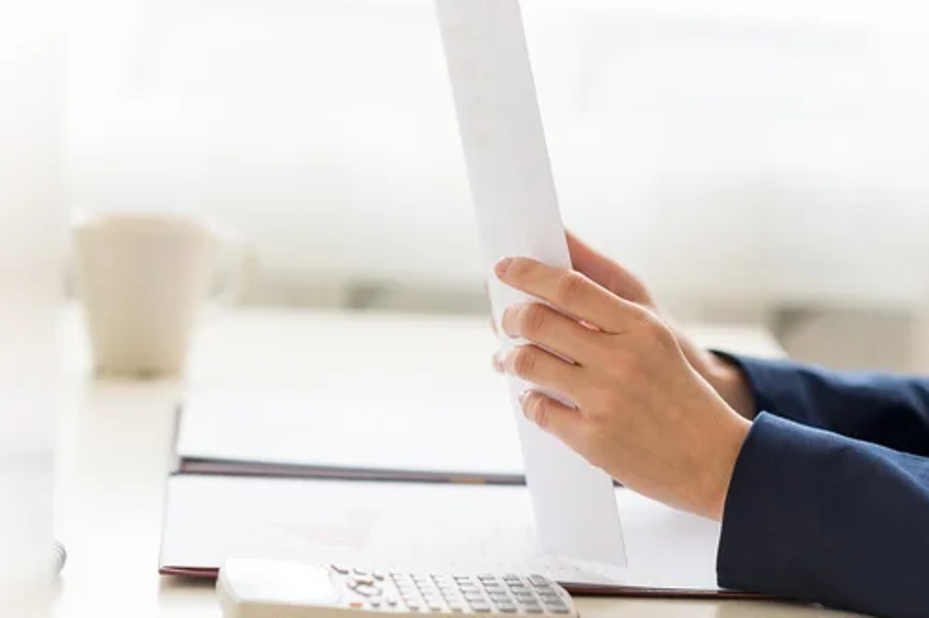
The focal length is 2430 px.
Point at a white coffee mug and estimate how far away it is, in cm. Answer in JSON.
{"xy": [149, 287], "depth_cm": 158.5}
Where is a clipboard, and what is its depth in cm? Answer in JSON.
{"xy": [421, 531], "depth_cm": 119.8}
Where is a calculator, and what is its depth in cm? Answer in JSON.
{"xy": [390, 607], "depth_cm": 102.6}
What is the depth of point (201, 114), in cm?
181.6
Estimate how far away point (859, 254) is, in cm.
189.6
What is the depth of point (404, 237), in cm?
185.2
